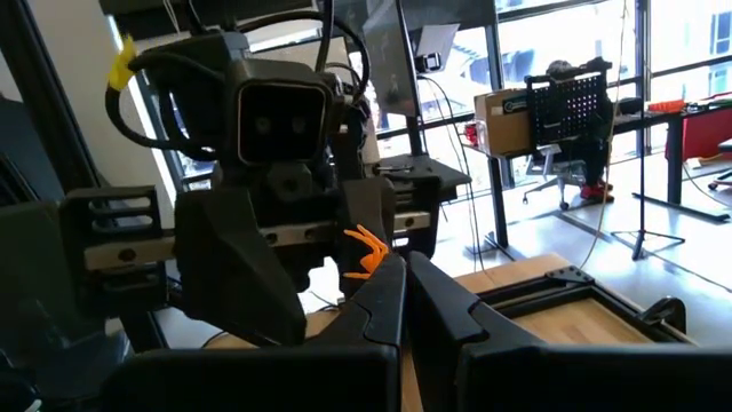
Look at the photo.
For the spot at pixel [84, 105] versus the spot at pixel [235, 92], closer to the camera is the spot at pixel [235, 92].
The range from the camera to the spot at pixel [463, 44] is 3.47 m.
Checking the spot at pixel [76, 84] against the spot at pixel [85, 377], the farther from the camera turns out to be the spot at pixel [76, 84].
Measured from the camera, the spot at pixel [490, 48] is 3.46 m away.
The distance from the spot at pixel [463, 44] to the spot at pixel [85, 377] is 3.58 m.
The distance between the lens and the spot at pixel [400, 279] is 0.09 m.
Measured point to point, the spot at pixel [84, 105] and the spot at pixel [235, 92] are 3.86 m apart.
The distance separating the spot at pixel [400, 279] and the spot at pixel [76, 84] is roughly 4.02 m.
